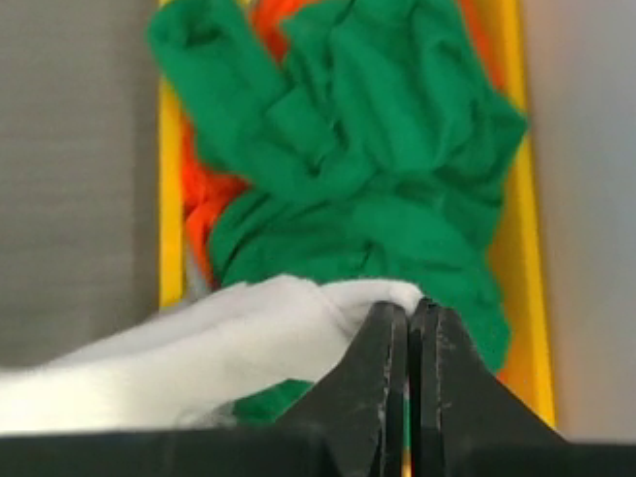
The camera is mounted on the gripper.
<question>Along the viewing direction, how far away is the surface at (x=355, y=68)?</question>
<answer>Roughly 0.433 m</answer>
<question>What's the depth of the surface at (x=538, y=311) in this frame?</question>
<answer>Roughly 0.505 m</answer>
<question>What's the depth of the surface at (x=445, y=10) in this frame?</question>
<answer>Roughly 0.484 m</answer>
